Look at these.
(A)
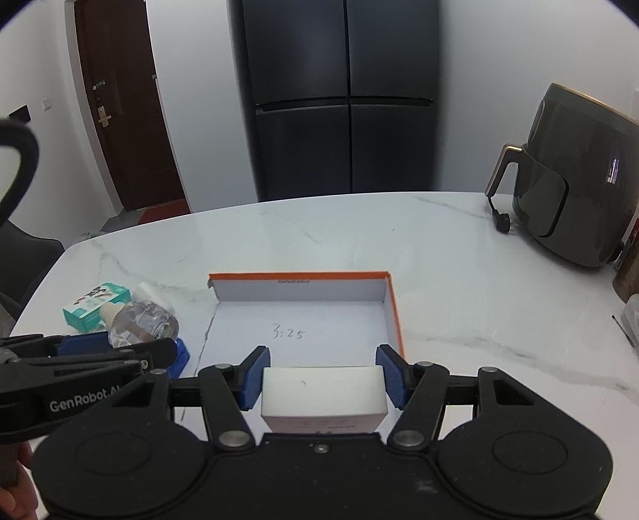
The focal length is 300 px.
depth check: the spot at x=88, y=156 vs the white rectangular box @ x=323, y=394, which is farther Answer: spot at x=88, y=156
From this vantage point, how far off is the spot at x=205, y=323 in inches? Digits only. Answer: 15.0
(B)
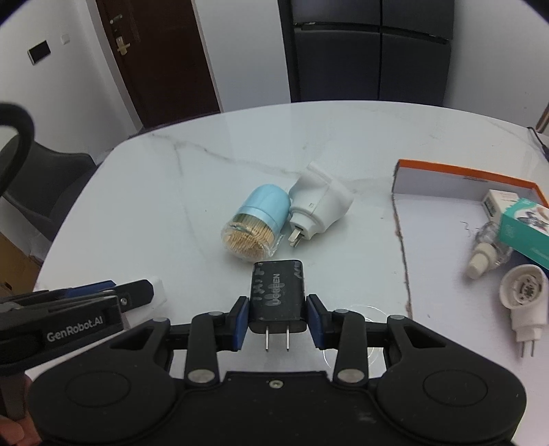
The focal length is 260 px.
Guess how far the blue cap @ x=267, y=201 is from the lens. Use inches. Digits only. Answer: 9.5
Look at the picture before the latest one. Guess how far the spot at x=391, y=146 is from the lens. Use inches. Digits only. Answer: 50.1
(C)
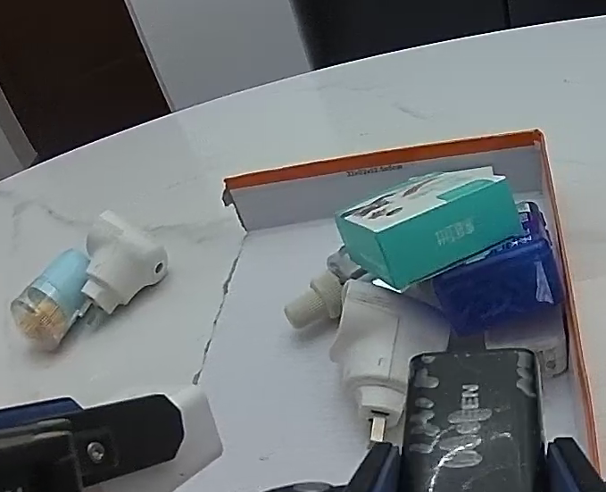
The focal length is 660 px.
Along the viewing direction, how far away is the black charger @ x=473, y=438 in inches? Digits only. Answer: 5.2
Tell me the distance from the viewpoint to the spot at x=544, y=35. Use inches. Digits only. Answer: 25.3
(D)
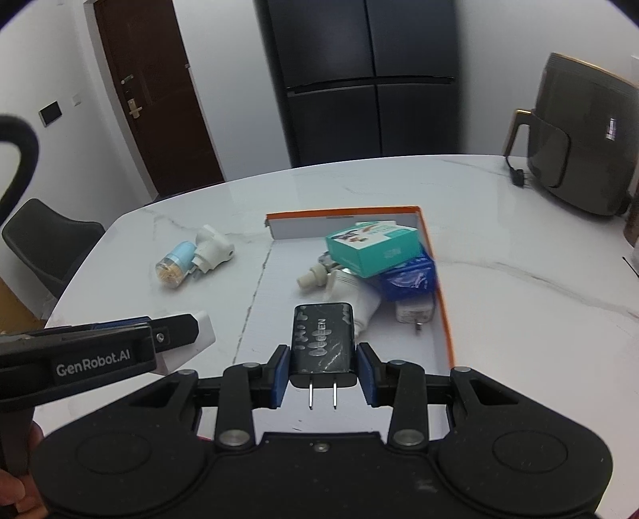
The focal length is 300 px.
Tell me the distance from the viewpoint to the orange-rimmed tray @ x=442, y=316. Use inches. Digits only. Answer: 11.0
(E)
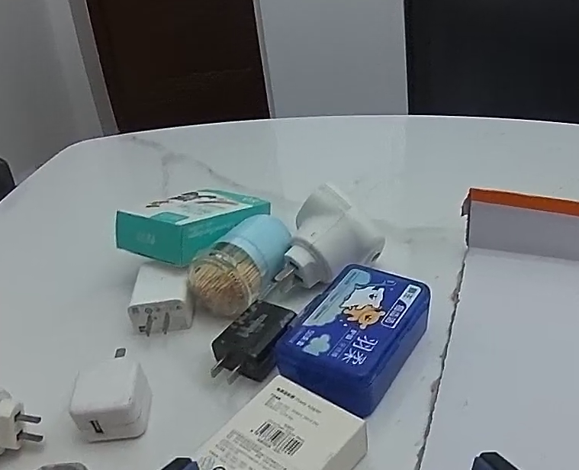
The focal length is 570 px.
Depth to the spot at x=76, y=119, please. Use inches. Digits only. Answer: 98.5
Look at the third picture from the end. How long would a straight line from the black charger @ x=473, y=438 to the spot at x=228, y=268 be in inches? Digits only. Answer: 14.9
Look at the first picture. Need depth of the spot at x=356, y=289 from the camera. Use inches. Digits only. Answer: 14.8
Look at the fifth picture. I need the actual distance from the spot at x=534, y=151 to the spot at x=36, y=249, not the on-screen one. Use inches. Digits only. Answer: 20.1
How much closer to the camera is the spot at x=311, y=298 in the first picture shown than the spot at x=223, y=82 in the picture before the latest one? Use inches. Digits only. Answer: 26.8
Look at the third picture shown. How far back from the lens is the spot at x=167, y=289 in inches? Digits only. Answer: 19.8
